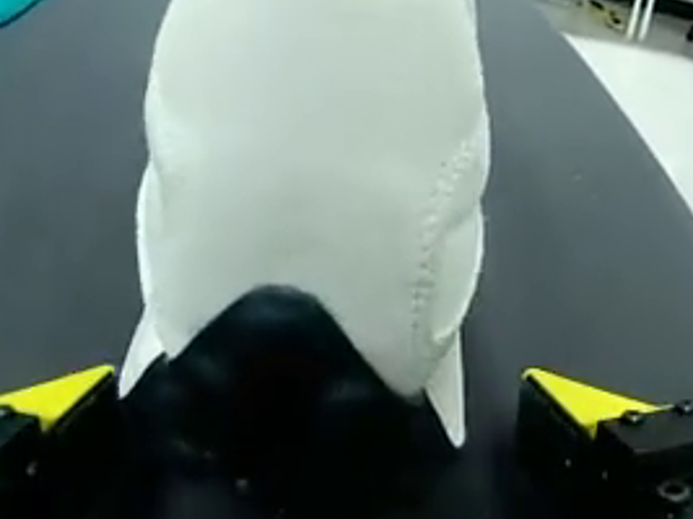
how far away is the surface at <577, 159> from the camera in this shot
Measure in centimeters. The surface at <577, 159> has a depth from the camera of 24.4 centimeters.
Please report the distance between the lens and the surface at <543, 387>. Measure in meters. The range from the camera to the surface at <543, 387> is 0.106 meters.
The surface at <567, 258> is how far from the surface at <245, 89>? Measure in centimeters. In the real scene, the surface at <245, 89> and the surface at <567, 258> are separated by 15.7 centimeters, point to point.
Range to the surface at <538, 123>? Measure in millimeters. Measured from the camera, the surface at <538, 123> is 264 millimeters away.
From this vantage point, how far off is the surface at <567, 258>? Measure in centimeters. The distance from the camera to the surface at <567, 258> is 19.6 centimeters.
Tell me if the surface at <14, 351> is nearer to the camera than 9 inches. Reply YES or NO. YES
